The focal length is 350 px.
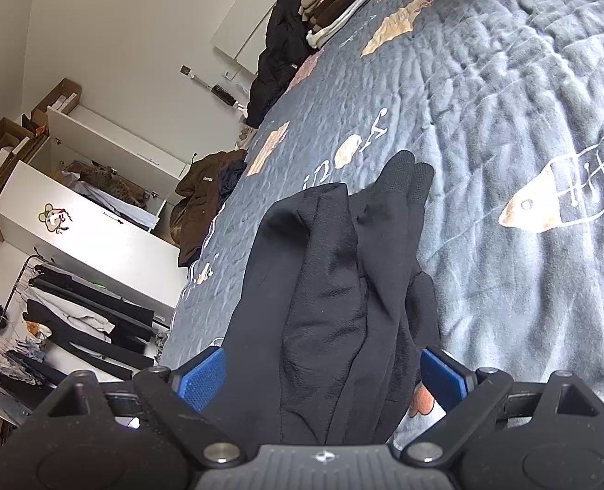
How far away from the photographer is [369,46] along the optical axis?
690 millimetres

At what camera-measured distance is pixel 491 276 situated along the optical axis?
18.9cm

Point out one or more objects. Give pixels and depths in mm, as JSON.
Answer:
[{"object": "quilt", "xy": [536, 95], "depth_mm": 212}]

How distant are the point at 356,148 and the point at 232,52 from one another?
1.642 m

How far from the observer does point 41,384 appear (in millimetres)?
1606

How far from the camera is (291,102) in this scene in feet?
3.562

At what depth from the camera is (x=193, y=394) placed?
9.4 cm

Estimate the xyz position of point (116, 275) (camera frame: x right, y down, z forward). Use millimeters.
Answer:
(-1150, 170, 1935)

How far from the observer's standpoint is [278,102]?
1.345 metres

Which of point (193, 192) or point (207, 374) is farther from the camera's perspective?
point (193, 192)

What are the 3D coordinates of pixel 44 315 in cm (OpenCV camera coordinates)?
(-158.5, 38.8, 167.6)

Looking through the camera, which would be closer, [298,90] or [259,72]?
[298,90]

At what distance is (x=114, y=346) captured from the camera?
1.913 meters

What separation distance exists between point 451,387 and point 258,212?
640 millimetres

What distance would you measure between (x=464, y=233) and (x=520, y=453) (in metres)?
0.199

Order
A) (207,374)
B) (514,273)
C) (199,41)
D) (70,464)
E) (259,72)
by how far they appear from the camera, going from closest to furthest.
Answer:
(70,464), (207,374), (514,273), (259,72), (199,41)

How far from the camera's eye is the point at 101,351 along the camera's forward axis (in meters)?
1.907

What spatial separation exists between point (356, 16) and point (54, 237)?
2025mm
